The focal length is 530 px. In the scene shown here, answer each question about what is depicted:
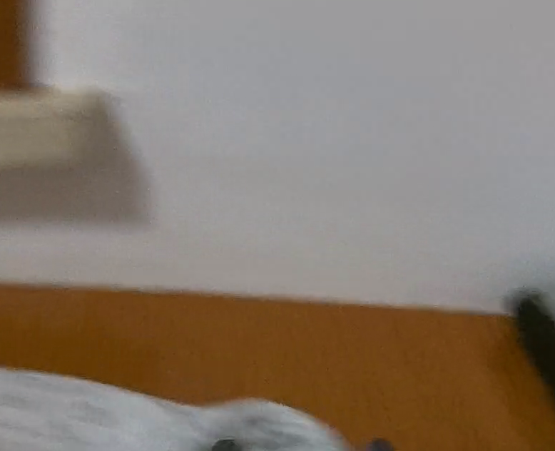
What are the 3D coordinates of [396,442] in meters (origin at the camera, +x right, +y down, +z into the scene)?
(0.050, 0.089, 0.204)

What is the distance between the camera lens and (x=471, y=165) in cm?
26.4

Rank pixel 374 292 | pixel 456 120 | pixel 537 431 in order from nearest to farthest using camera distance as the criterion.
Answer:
pixel 537 431, pixel 456 120, pixel 374 292

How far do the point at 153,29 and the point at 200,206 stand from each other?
0.092 meters

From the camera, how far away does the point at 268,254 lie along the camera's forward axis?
0.923 ft

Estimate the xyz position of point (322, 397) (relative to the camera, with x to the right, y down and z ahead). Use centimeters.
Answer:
(2.0, 7.5, 22.5)

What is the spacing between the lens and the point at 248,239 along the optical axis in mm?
277

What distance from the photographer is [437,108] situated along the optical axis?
250mm

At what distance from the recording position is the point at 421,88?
246 millimetres

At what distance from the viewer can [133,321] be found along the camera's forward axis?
0.858 feet

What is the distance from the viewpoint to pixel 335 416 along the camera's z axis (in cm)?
21.6

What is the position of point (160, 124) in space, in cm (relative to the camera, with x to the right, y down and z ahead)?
(-5.5, -4.9, 24.8)

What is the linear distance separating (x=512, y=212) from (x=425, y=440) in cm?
13.9

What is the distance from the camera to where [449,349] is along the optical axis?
0.265 meters

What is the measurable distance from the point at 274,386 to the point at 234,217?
8.8 cm

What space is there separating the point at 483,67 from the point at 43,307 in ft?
0.837

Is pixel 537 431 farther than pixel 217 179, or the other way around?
pixel 217 179

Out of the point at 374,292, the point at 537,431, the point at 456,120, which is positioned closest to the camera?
the point at 537,431

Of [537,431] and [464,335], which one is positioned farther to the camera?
[464,335]

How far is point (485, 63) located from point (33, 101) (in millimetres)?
208

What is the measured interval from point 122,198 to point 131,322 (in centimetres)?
6.3

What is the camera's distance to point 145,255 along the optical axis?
27.8cm

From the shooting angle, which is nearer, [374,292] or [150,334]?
[150,334]
